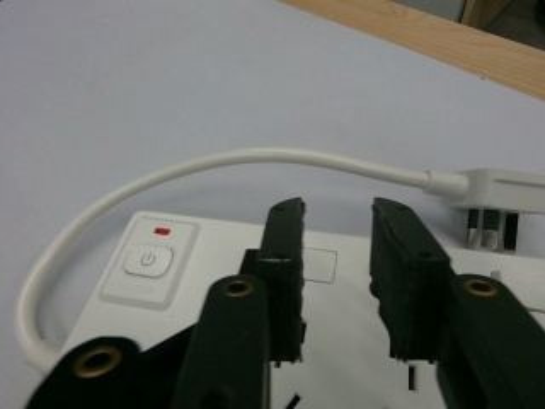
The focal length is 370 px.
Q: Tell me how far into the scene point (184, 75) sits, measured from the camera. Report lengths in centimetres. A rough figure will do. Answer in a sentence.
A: Point (184, 75) has a depth from the camera of 27 centimetres.
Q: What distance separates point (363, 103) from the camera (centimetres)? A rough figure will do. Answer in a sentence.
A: The depth of point (363, 103) is 23 centimetres.
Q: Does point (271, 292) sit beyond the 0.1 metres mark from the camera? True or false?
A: False.
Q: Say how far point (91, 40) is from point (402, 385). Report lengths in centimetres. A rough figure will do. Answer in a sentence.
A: The segment joining point (91, 40) and point (402, 385) has a length of 34 centimetres.
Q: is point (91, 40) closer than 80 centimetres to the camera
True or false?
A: True.
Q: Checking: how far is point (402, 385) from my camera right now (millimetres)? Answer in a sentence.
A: Point (402, 385) has a depth from the camera of 114 millimetres.
